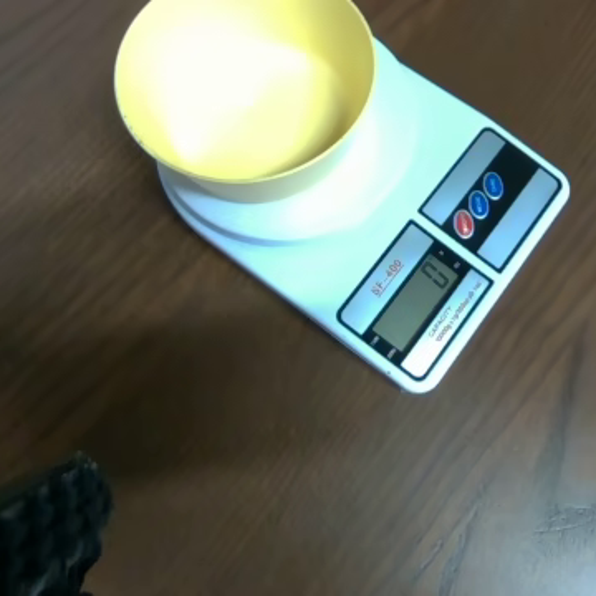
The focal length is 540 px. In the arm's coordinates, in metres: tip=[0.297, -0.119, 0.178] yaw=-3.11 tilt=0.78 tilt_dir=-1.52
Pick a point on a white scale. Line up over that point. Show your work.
White scale: at (467, 264)
Spot straight below the gripper: (366, 481)
Error right in the image: about 0.053 m
Error up in the image: about 0.109 m
Image right, in the arm's axes = (cos(yaw), sin(yaw)) = (cos(-3.11), sin(-3.11)) = (-1.000, -0.032)
Image up, in the arm's axes = (-sin(yaw), cos(yaw)) = (0.032, -1.000)
Move = error right * image right + error up * image up = 0.053 * (-1.000, -0.032) + 0.109 * (0.032, -1.000) = (-0.050, -0.111) m
Target = tip + move = (0.297, -0.119) + (-0.050, -0.111) = (0.247, -0.230) m
Distance to move = sqrt((-0.050)^2 + (-0.111)^2) = 0.122 m
Already lined up (within 0.02 m)? 0.122 >= 0.02, so no
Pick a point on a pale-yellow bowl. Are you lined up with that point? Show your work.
Pale-yellow bowl: at (244, 91)
Spot straight below the gripper: (366, 481)
Error right in the image: about -0.065 m
Error up in the image: about 0.195 m
Image right, in the arm's axes = (cos(yaw), sin(yaw)) = (cos(-3.11), sin(-3.11)) = (-1.000, -0.032)
Image up, in the arm's axes = (-sin(yaw), cos(yaw)) = (0.032, -1.000)
Move = error right * image right + error up * image up = -0.065 * (-1.000, -0.032) + 0.195 * (0.032, -1.000) = (0.071, -0.193) m
Target = tip + move = (0.297, -0.119) + (0.071, -0.193) = (0.368, -0.312) m
Distance to move = sqrt(0.071^2 + (-0.193)^2) = 0.206 m
Lined up (within 0.02 m)? 0.206 >= 0.02, so no
